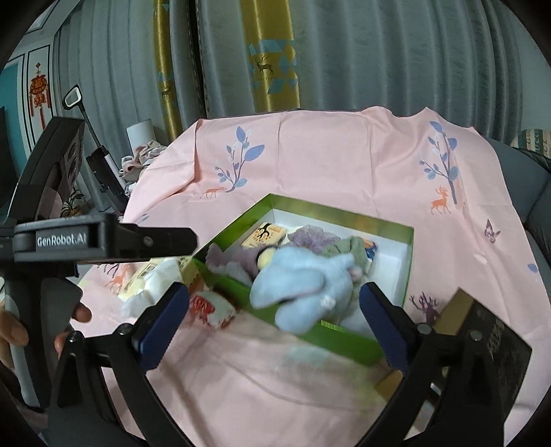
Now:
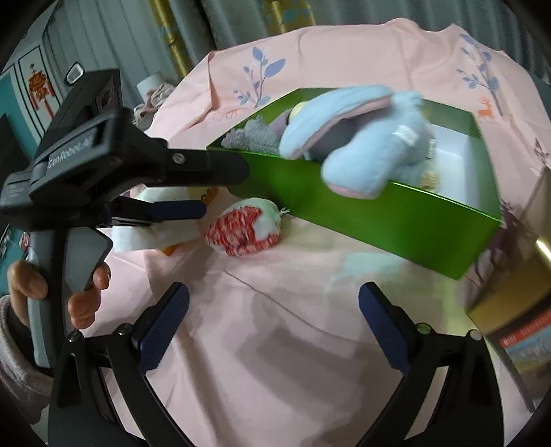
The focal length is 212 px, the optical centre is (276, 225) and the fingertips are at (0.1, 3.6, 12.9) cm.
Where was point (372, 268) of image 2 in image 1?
[307, 357]
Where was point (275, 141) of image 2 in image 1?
[247, 279]
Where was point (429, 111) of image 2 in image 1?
[377, 226]
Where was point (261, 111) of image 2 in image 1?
[238, 221]
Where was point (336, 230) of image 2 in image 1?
[282, 332]
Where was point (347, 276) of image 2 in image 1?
[290, 361]
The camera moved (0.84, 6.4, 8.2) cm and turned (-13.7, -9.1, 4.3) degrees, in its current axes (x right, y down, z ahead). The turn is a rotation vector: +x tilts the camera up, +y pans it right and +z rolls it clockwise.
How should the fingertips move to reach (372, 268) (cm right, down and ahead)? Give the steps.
In image 1: (307, 357)
Lens distortion: too large to triangulate
Depth ≈ 14.7 cm
Right of the camera ≈ 7.3 cm
Down from the camera ≈ 3.3 cm
Offset = (right, down, depth) − fingertips = (7.3, 3.3, 14.7) − (0.1, 3.6, 12.9) = (7.2, -0.3, 1.8) cm
Is that point where the fingertips would close? no
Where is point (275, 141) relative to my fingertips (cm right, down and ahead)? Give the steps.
In image 1: (247, 279)
Lens distortion: too large to triangulate
Depth ≈ 14.5 cm
Right of the camera ≈ -0.1 cm
Down from the camera ≈ -6.0 cm
Offset = (right, down, depth) − fingertips = (-0.1, -6.0, 14.5) − (0.1, 3.6, 12.9) = (-0.2, -9.6, 1.6) cm
Is that point where the fingertips would close? no
